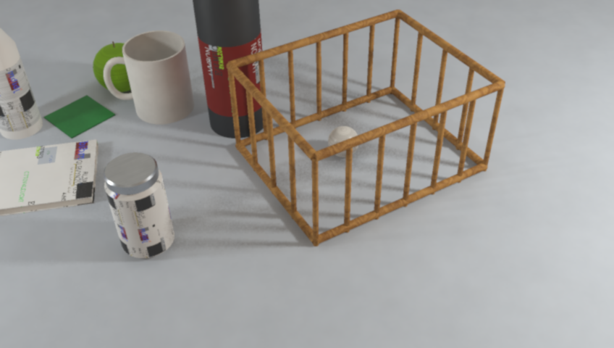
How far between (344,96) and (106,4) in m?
0.588

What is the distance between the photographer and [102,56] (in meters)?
1.041

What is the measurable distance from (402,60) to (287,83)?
0.207 m

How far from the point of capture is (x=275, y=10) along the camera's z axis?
1.289 m

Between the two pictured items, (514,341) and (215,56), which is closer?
(514,341)

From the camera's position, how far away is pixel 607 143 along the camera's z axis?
967 mm

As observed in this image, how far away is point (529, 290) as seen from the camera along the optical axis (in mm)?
769

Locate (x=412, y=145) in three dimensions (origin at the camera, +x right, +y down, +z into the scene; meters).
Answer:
(0.128, -0.035, 0.807)

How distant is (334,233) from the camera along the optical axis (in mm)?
827

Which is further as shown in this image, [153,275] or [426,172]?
[426,172]

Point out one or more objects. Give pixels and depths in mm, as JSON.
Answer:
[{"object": "jar", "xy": [139, 204], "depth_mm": 751}, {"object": "tile", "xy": [79, 116], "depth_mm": 1035}]

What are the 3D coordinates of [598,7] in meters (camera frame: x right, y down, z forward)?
(0.559, -0.319, 1.276)

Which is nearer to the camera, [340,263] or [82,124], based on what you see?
[340,263]

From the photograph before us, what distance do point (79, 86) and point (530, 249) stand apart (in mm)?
750

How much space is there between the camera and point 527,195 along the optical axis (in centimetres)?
88.8

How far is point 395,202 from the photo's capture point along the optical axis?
0.864 metres

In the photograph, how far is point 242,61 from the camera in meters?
0.880

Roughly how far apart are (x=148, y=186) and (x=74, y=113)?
36.4cm
